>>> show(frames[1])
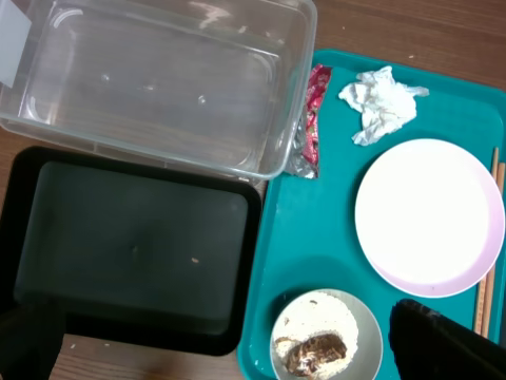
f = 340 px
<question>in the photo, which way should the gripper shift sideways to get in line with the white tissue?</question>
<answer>right</answer>
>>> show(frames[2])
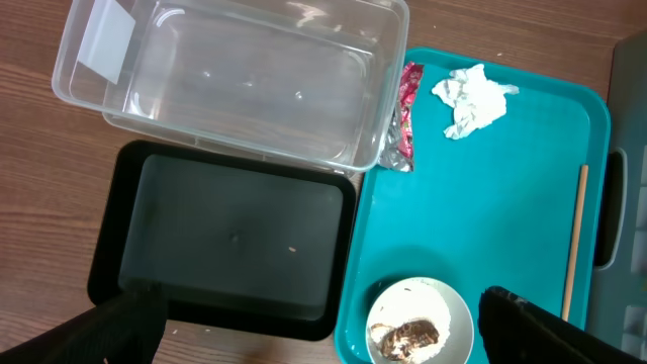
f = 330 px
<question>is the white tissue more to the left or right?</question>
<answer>right</answer>
